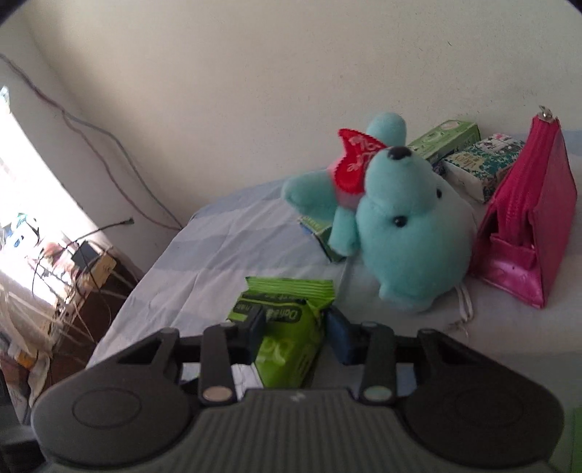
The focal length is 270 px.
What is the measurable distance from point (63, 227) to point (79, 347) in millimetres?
294

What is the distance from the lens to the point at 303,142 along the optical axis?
1.106 ft

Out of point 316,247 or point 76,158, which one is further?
point 76,158

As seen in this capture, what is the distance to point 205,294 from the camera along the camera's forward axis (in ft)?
0.709

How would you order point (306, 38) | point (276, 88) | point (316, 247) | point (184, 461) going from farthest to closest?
1. point (276, 88)
2. point (306, 38)
3. point (316, 247)
4. point (184, 461)

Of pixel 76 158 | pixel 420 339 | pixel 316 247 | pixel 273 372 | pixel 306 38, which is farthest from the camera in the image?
pixel 76 158

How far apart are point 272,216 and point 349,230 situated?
0.145 m

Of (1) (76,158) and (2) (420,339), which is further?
(1) (76,158)

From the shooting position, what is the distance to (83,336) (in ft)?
1.557

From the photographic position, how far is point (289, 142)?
346 mm

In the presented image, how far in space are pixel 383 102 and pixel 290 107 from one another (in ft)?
0.377

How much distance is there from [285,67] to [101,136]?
470 millimetres

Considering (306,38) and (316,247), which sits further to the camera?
(306,38)

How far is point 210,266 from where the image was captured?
24.8 cm

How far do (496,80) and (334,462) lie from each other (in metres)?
0.316

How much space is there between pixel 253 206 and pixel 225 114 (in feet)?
0.534

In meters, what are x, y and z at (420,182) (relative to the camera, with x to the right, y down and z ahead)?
(0.047, -0.026, 0.091)

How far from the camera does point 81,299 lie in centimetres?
47.0

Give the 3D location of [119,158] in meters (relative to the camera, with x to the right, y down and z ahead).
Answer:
(-0.400, -0.214, 0.498)

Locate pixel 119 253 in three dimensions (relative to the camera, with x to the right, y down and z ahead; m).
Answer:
(-0.389, 0.002, 0.509)

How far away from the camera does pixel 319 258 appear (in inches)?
6.96

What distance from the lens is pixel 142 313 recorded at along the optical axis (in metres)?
0.259

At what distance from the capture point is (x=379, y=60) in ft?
0.712
